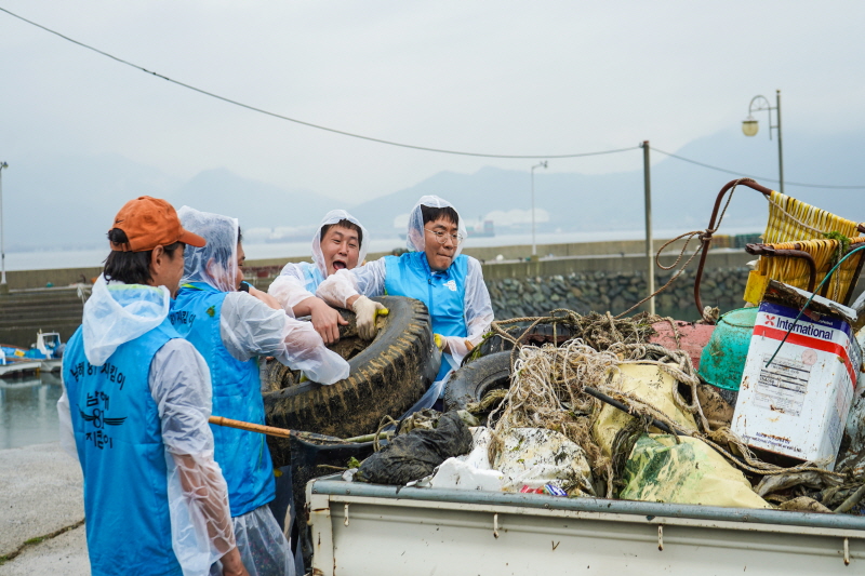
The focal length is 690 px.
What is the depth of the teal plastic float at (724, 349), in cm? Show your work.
Opposite edges: (738, 308), (718, 387)
Physical span ≈ 33.7 cm
Apparent span = √((738 − 718)² + (387 − 308)²) = 81 px
Depth = focal length × physical span / apparent span = 690 × 33.7 / 81 = 287.1 cm
